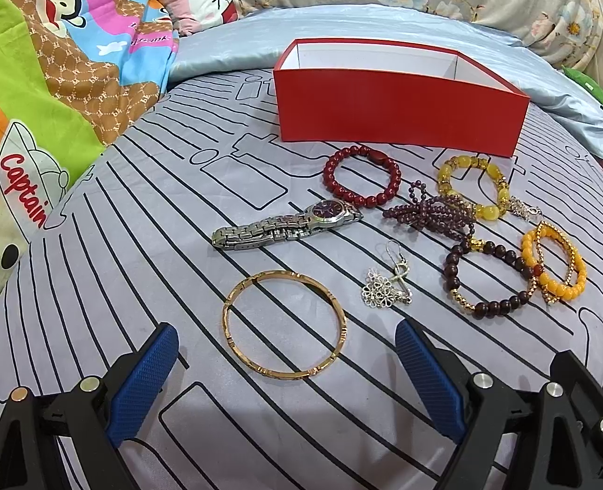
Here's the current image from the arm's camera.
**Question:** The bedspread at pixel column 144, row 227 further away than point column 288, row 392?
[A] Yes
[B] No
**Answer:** [A] Yes

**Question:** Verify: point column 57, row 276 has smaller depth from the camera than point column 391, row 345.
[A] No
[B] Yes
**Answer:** [A] No

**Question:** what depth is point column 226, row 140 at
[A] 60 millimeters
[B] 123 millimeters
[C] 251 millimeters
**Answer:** [C] 251 millimeters

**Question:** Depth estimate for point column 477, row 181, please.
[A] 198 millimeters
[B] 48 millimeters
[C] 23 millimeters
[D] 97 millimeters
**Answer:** [A] 198 millimeters

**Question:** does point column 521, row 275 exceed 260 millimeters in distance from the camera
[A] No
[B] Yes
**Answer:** [A] No

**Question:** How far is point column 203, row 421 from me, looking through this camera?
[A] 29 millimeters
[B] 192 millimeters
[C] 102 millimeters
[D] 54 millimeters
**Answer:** [C] 102 millimeters

